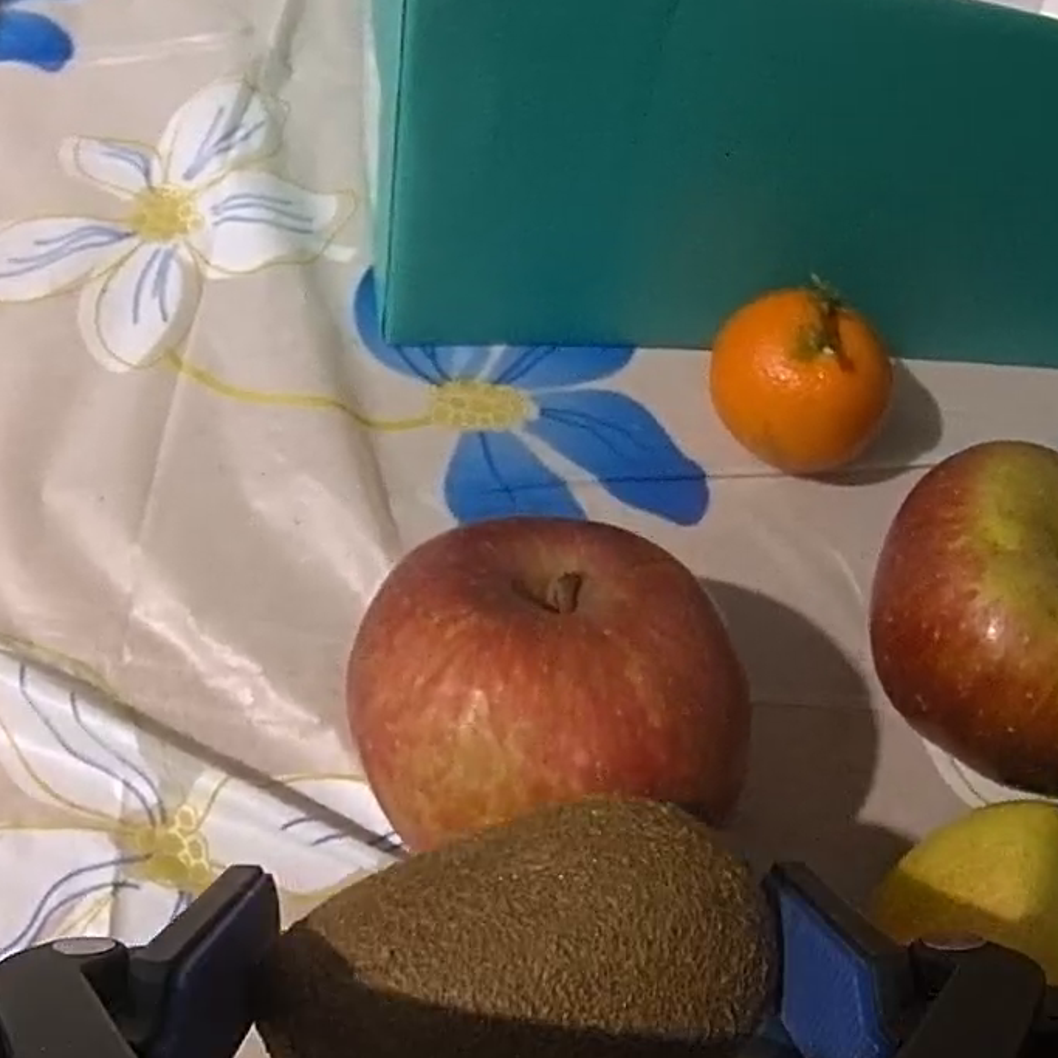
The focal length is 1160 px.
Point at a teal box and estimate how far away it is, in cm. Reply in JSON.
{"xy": [727, 8], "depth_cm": 19.3}
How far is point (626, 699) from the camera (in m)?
0.163
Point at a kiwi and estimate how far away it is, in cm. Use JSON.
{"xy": [529, 987], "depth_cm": 11.7}
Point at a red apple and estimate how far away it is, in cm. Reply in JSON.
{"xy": [529, 657], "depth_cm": 16.8}
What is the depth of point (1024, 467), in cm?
20.0
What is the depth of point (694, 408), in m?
0.270
